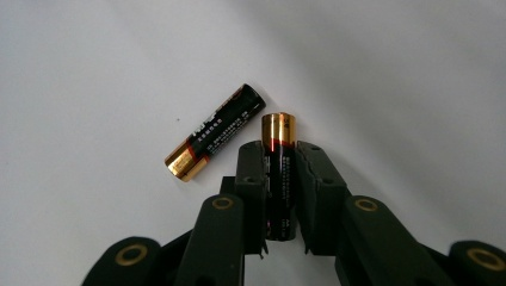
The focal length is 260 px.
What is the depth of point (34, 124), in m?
0.139
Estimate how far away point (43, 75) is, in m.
0.145
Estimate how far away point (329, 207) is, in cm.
7.0
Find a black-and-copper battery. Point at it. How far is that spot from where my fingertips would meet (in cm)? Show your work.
Where the fingertips would meet: at (273, 162), depth ≈ 11.2 cm
Black-and-copper battery: at (186, 160), depth ≈ 10.9 cm
Forward = object depth - fingertip depth = 10.9 - 11.2 = -0.3 cm
Right of the fingertips ≈ -3.7 cm
Down from the fingertips ≈ -0.1 cm
Total distance = √(forward² + right² + down²) = √((-0.3)² + (-3.7)² + (-0.1)²) = 3.7 cm
